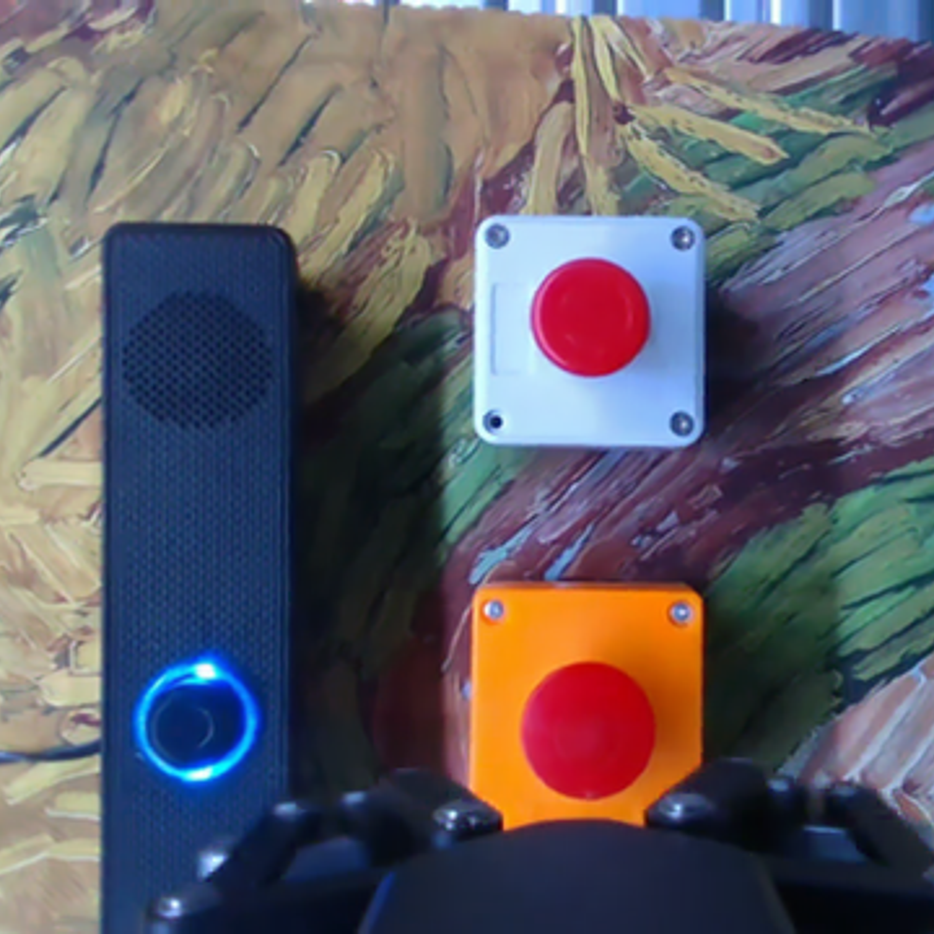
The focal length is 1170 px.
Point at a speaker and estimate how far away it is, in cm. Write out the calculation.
Position in the image: (198, 281)
Edge pixels: (198, 850), (201, 227)
Size in pixels = sqrt((201 - 198)^2 + (850 - 227)^2) = 623 px
Actual size ≈ 19.0 cm
Depth = focal length * actual size / size in pixels = 1170 * 19.0 / 623 = 35.7 cm
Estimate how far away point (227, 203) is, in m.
0.420
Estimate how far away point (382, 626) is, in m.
0.416
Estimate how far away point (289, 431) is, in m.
0.365
